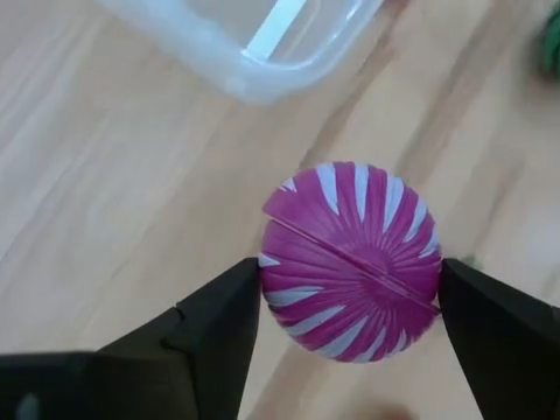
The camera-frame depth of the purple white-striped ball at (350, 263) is 9.5 cm.
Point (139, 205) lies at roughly 19.6 cm from the camera.
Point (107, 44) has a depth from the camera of 19.4 cm.
